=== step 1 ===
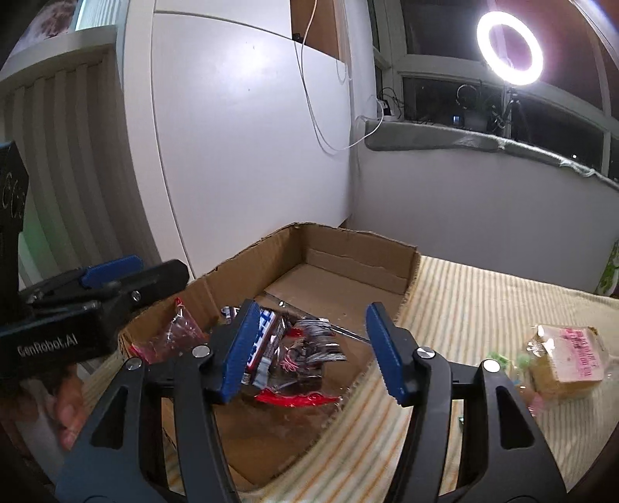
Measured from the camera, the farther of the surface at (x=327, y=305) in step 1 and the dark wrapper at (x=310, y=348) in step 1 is the surface at (x=327, y=305) in step 1.
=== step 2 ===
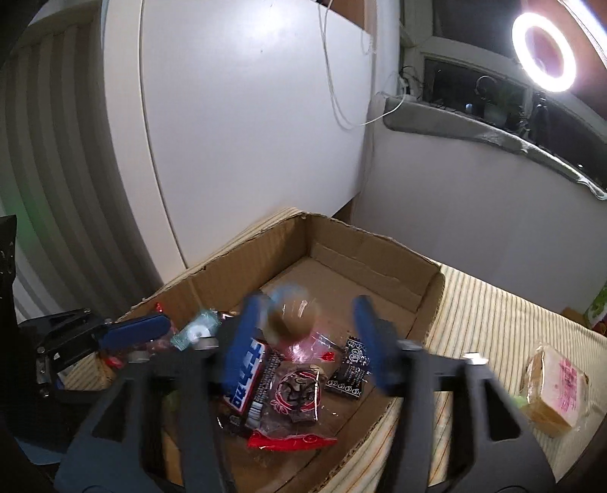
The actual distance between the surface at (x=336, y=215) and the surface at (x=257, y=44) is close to 23 inches.
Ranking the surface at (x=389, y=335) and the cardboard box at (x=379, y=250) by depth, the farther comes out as the cardboard box at (x=379, y=250).
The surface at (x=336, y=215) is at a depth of 29 inches.
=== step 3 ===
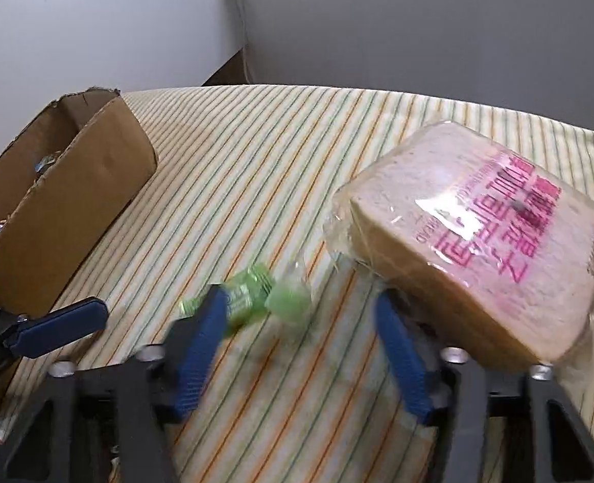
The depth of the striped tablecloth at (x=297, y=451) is 4 inches.
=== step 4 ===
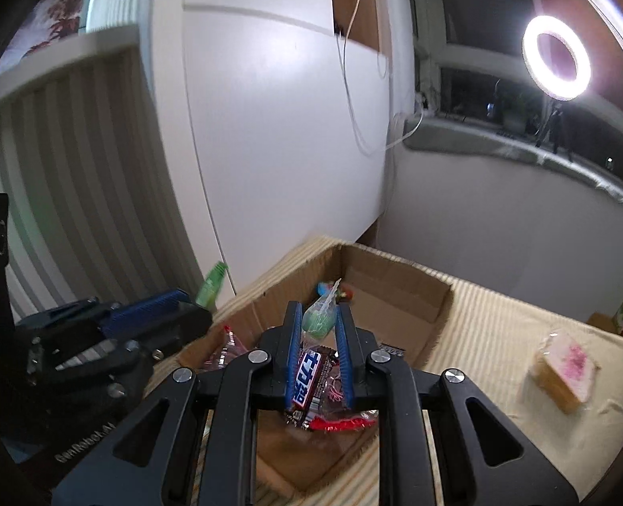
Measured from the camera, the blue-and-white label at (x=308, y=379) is 8 inches away.
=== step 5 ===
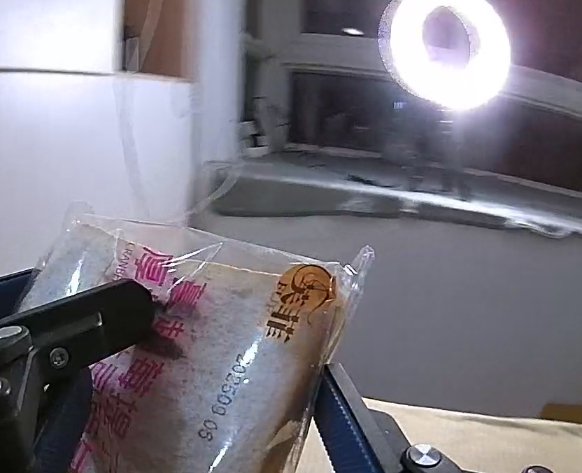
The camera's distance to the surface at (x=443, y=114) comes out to 37 inches.
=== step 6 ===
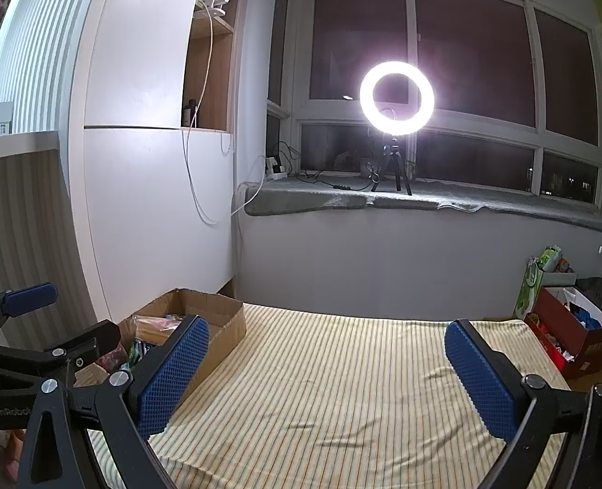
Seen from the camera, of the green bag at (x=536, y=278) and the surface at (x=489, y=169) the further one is the surface at (x=489, y=169).
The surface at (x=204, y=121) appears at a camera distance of 36 inches.
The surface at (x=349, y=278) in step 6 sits 39 inches from the camera.
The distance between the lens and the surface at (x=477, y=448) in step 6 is 9 inches.
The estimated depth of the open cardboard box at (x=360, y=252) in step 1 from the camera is 11 inches.
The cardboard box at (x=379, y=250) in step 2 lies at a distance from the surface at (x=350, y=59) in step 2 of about 19 inches.
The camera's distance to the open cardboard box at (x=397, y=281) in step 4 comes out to 11 inches.
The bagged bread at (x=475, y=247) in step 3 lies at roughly 4 inches from the camera.
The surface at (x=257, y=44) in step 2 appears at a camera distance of 9 inches.
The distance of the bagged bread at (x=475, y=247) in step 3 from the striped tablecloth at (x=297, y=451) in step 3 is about 4 inches.
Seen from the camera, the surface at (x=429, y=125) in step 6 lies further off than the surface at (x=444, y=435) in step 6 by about 45 inches.
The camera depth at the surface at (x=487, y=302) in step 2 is 8 inches.
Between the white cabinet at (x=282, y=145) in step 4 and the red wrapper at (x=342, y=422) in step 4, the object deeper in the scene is the white cabinet.
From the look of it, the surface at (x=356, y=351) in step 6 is 18 inches from the camera.
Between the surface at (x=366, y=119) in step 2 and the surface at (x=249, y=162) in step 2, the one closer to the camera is the surface at (x=249, y=162) in step 2.
